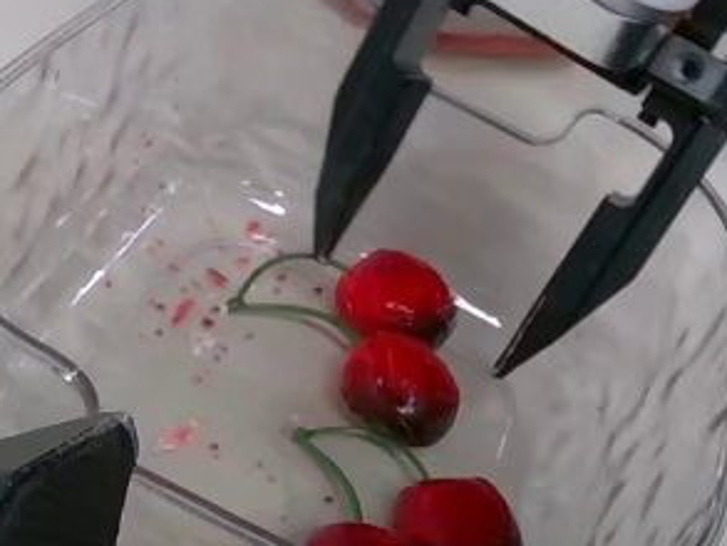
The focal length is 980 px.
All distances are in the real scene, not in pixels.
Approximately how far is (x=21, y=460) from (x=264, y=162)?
0.223m

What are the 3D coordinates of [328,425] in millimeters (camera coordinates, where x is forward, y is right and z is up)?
(239, -8, -38)

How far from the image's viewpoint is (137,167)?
278mm

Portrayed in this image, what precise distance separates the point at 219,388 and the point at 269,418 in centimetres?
1.4

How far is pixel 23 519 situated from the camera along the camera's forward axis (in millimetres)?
71

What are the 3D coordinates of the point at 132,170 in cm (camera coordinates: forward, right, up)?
(27.6, -6.3, 2.8)

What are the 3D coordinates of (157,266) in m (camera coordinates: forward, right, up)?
(0.259, -0.054, 0.001)

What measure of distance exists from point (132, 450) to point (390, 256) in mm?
172

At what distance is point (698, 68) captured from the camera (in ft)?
0.592

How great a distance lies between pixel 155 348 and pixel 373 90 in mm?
82

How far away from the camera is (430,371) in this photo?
9.64 inches

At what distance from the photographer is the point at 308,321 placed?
0.859 feet

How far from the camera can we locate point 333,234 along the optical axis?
0.261 meters

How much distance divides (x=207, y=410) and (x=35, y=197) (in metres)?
0.067

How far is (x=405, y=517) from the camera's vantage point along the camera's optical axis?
212 millimetres

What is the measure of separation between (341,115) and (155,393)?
8.2 centimetres

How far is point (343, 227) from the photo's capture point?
26.2cm

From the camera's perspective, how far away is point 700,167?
0.650 ft
